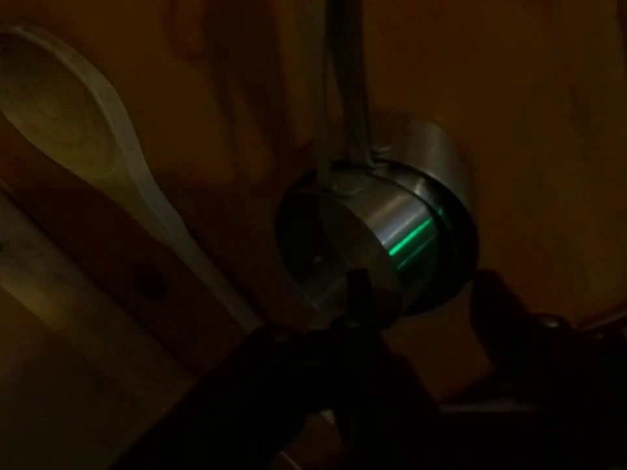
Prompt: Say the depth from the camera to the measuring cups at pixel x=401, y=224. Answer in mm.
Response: 173

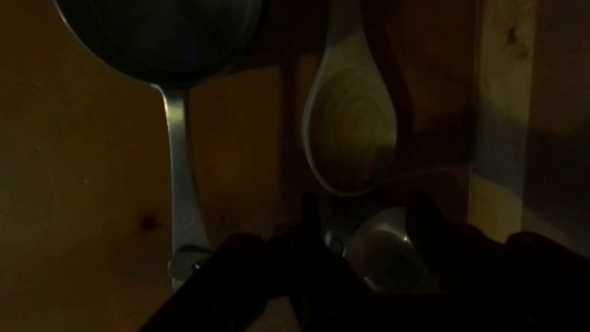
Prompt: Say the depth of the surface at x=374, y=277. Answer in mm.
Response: 213

